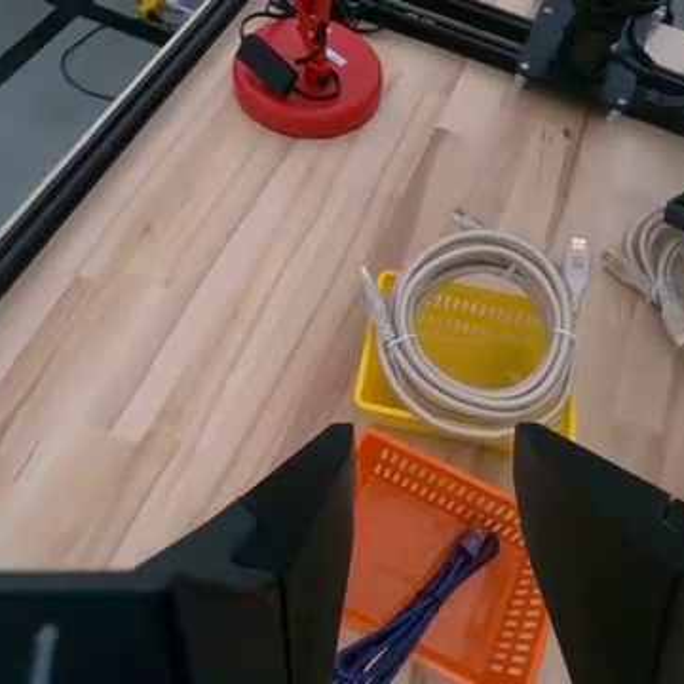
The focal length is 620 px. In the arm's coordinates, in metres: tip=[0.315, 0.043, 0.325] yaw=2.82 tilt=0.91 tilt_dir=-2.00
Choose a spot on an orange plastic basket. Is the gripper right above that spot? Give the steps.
Orange plastic basket: pixel (422, 500)
Going straight down, the gripper lands at: (332, 653)
Error right in the image ≈ 0.059 m
Error up in the image ≈ 0.096 m
Image right, in the arm's axes = (cos(yaw), sin(yaw)) = (cos(2.82), sin(2.82)) = (-0.949, 0.316)
Image up, in the arm's axes = (-sin(yaw), cos(yaw)) = (-0.316, -0.949)
Move = error right × image right + error up × image up = 0.059 × (-0.949, 0.316) + 0.096 × (-0.316, -0.949) = (-0.086, -0.072) m
Goal = tip + move = (0.315, 0.043) + (-0.086, -0.072) = (0.229, -0.029) m
Distance to move = √((-0.086)² + (-0.072)²) = 0.112 m
Lined up (within 0.02 m)? 0.112 ≥ 0.02, so no
